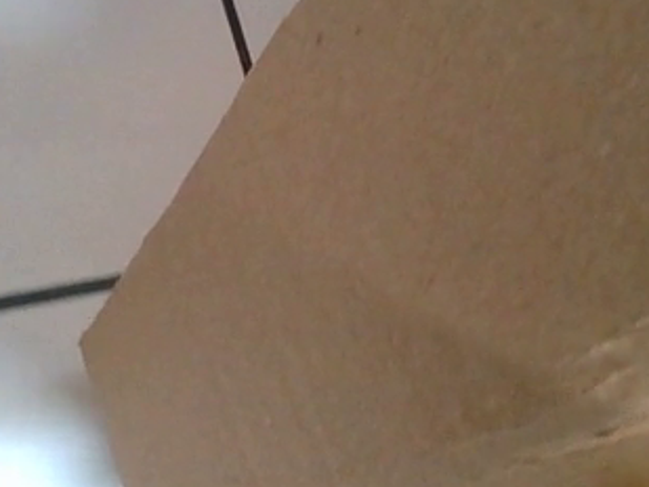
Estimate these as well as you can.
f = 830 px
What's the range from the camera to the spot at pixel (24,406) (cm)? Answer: 19.4 centimetres
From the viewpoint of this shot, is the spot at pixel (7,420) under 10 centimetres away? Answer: no
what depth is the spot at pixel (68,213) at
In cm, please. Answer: 21.4 centimetres
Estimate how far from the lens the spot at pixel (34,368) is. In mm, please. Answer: 198 millimetres
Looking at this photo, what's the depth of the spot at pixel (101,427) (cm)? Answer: 20.0 centimetres
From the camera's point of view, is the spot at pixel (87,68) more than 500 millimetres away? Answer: no
